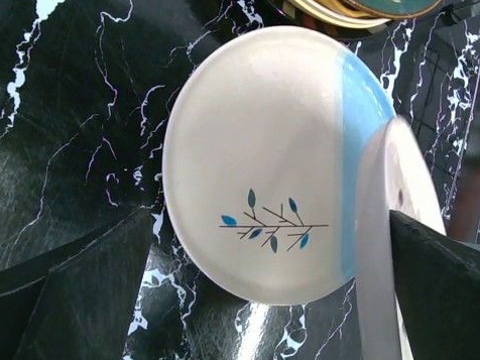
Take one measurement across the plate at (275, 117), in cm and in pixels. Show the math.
Real size ≈ 20.0 cm
Opposite edges: (236, 294), (304, 29)
Size in the image = √((304 − 236)² + (294 − 29)²) = 274 px
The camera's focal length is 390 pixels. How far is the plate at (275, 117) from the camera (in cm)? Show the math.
Distance = focal length × real size / size in the image = 390 × 20.0 / 274 = 28.5 cm
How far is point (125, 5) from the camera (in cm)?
27.3
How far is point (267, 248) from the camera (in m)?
0.291
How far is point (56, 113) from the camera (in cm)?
25.3
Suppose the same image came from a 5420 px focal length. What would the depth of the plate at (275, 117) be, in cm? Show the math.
Distance = focal length × real size / size in the image = 5420 × 20.0 / 274 = 395.6 cm
